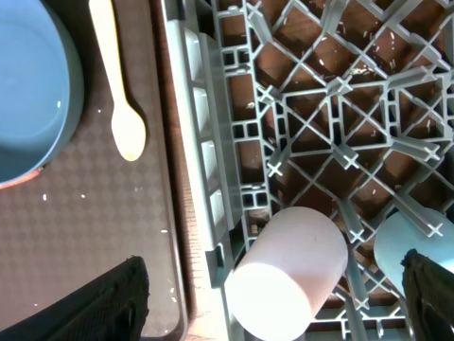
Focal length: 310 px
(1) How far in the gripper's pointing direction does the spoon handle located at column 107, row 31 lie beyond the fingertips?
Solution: About 248 millimeters.
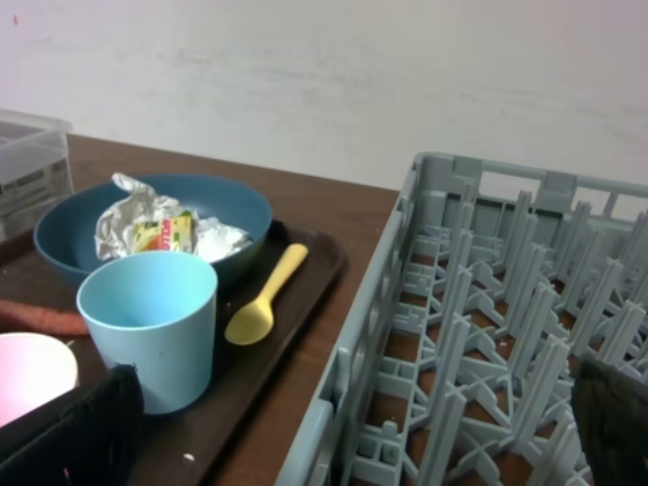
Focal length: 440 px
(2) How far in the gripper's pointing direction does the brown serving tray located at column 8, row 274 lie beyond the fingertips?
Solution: About 265 millimeters.
